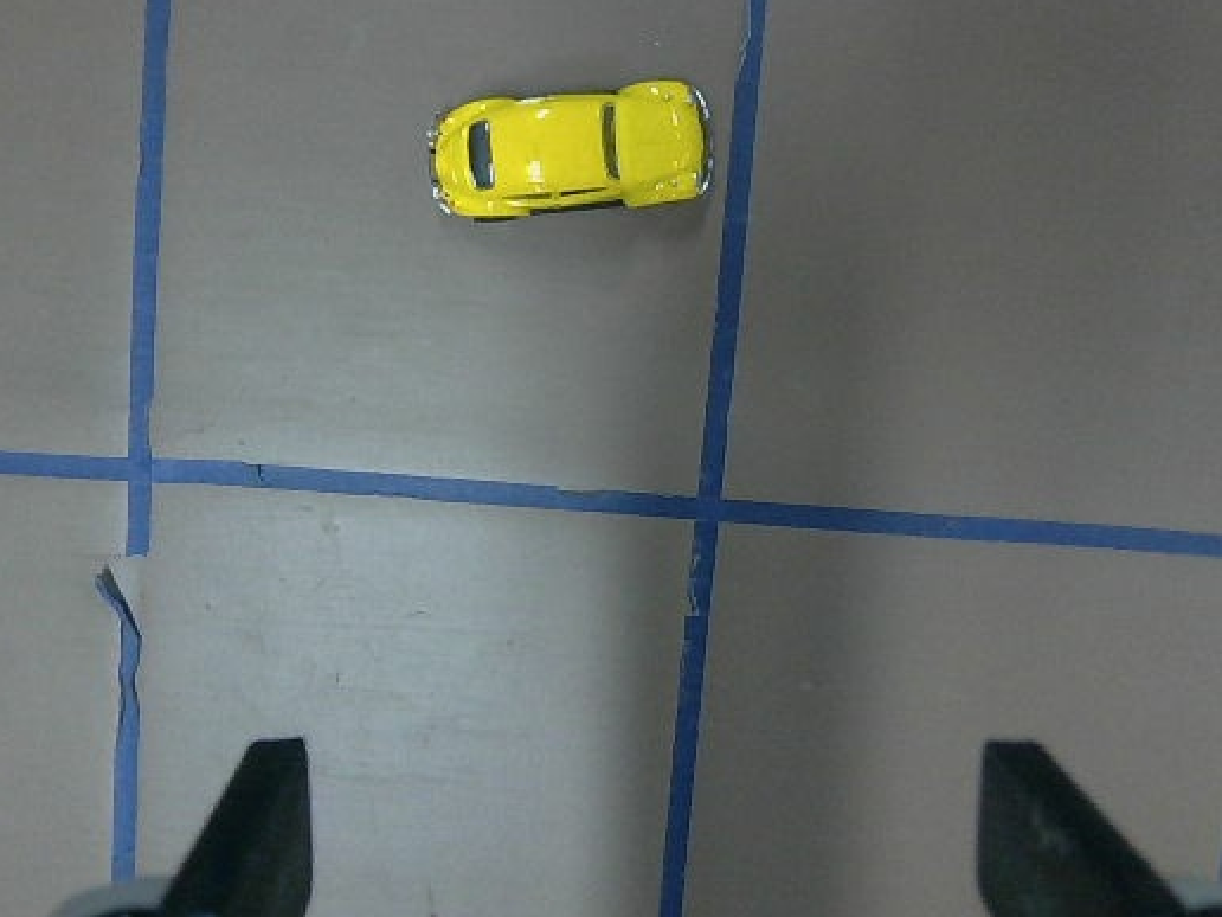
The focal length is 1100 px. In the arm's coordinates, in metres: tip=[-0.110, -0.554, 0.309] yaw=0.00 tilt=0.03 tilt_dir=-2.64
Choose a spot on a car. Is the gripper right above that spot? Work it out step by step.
Car: at (569, 155)
Where the gripper would land: (600, 420)
Error right in the image ≈ -0.012 m
Error up in the image ≈ 0.109 m
Image right, in the arm's axes = (cos(yaw), sin(yaw)) = (cos(0.00), sin(0.00)) = (1.000, 0.000)
Image up, in the arm's axes = (-sin(yaw), cos(yaw)) = (0.000, 1.000)
Move = error right × image right + error up × image up = -0.012 × (1.000, 0.000) + 0.109 × (0.000, 1.000) = (-0.012, 0.109) m
New position = tip + move = (-0.110, -0.554) + (-0.012, 0.109) = (-0.122, -0.445) m
Distance to move = √((-0.012)² + 0.109²) = 0.110 m
Lined up (within 0.02 m)? 0.110 ≥ 0.02, so no
